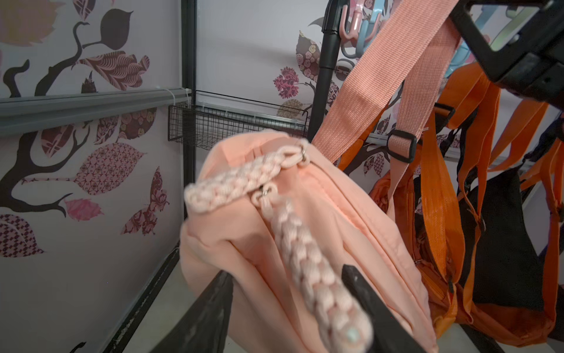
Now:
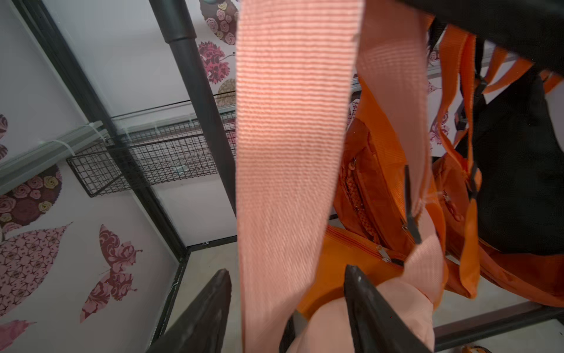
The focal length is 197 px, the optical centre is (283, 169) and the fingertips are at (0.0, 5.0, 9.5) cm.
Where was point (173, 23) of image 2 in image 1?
[329, 54]
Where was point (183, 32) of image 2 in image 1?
[330, 64]
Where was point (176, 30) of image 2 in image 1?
[328, 60]
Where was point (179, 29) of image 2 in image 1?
[329, 61]
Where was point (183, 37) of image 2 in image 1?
[329, 67]
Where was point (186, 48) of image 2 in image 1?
[326, 76]
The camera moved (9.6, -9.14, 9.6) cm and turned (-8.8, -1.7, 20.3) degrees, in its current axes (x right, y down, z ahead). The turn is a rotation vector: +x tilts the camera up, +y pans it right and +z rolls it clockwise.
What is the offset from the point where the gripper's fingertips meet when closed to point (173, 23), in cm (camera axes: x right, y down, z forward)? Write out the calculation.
Same point in image 1: (329, 54)
Lens distortion: small
Corrected for the turn = (329, 54) rotated by (8.8, 1.7, -20.3) degrees = (287, -3)
Disparity in x = 287 - 173 = 114 px
Pixels from centre = 287 - 283 = 4 px
Depth = (focal length · move right - pixels from centre · move ahead) / disparity = (197 · 9.6 - 4 · 9.6) / 114 = (1891.2 - 38.4) / 114 = 1852.8 / 114 = 16.3 cm
Right of the camera ≈ -9.2 cm
Down from the camera ≈ -11.4 cm
From the fingertips = (right, down, depth) - fingertips = (-9.2, -11.4, 16.3) - (0.0, 5.0, 9.5) = (-9.2, -16.4, 6.8) cm
Would the fingertips close on that exact spot? no
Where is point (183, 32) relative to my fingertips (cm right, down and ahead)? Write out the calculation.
Same point in image 1: (330, 64)
Lens distortion: small
Corrected for the turn = (330, 64) rotated by (8.8, 1.7, -20.3) degrees = (292, 9)
Disparity in x = 292 - 183 = 109 px
Pixels from centre = 292 - 283 = 9 px
Depth = (focal length · move right - pixels from centre · move ahead) / disparity = (197 · 9.6 - 9 · 9.6) / 109 = (1891.2 - 86.4) / 109 = 1804.8 / 109 = 16.6 cm
Right of the camera ≈ -8.6 cm
Down from the camera ≈ -10.9 cm
From the fingertips = (right, down, depth) - fingertips = (-8.6, -10.9, 16.6) - (0.0, 5.0, 9.5) = (-8.6, -15.9, 7.1) cm
Would the fingertips close on that exact spot? no
